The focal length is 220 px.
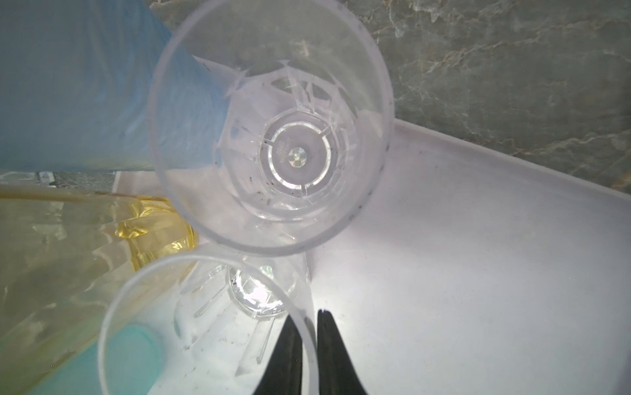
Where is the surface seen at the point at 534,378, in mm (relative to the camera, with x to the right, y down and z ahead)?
(158, 118, 154)

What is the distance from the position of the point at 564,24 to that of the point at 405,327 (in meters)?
0.218

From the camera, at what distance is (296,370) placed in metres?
0.068

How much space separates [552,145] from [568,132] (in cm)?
1.2

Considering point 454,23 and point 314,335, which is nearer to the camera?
point 314,335

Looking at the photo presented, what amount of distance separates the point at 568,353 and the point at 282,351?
210 millimetres

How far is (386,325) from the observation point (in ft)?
0.534

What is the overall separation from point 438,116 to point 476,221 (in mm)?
73

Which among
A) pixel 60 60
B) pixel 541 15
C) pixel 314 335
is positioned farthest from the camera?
pixel 541 15

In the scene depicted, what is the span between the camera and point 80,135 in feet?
0.225

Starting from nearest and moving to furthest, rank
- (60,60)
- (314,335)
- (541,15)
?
(60,60)
(314,335)
(541,15)

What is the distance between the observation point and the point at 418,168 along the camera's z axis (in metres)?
0.155

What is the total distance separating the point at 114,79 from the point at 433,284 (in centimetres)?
19.8

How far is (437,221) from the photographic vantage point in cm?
15.6

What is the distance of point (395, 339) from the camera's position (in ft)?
0.533

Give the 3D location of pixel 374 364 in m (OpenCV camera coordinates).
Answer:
(0.049, 0.117, 0.165)

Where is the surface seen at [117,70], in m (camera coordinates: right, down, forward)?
(-0.060, -0.037, 0.069)

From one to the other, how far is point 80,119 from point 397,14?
0.185 metres

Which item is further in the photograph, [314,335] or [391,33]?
[391,33]

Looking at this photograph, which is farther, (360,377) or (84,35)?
(360,377)

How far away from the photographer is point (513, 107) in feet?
0.493

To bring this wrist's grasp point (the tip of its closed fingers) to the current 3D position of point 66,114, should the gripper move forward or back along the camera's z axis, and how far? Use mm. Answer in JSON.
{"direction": "back", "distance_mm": 34}

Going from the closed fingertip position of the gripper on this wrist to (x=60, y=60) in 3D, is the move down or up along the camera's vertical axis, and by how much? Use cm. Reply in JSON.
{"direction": "up", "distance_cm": 8.2}

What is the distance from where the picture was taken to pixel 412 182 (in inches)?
6.13

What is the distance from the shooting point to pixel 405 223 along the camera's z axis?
15.8 centimetres

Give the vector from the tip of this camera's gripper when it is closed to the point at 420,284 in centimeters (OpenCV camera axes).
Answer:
(8.0, 0.8, 6.4)

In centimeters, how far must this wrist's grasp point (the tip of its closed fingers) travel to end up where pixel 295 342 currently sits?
2.1
